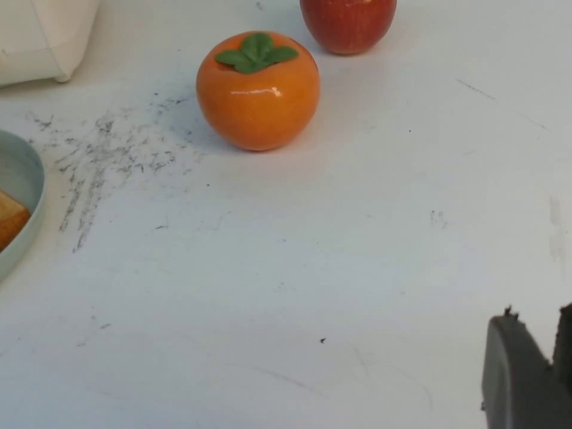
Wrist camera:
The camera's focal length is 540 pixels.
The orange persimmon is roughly 8.0 cm across.
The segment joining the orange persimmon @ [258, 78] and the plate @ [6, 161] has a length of 18.2 cm.
